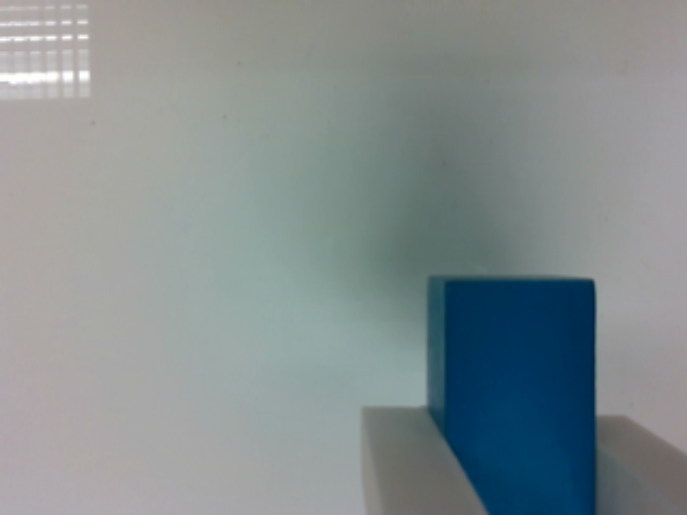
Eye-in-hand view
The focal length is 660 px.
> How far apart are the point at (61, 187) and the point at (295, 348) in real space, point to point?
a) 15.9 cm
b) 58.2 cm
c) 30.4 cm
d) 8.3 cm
d
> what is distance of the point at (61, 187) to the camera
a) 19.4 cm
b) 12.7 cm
a
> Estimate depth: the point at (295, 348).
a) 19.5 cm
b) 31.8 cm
a
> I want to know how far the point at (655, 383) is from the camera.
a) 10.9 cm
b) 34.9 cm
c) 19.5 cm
c
